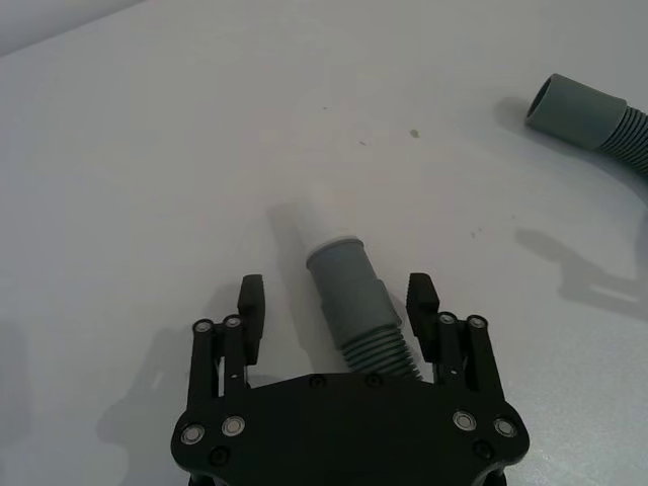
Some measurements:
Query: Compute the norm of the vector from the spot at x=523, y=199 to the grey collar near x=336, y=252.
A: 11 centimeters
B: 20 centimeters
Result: A: 11 centimeters
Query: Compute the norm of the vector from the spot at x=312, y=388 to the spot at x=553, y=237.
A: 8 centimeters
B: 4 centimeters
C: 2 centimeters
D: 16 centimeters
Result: D: 16 centimeters
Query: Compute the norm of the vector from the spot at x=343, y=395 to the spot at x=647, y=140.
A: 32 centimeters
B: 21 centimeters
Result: B: 21 centimeters
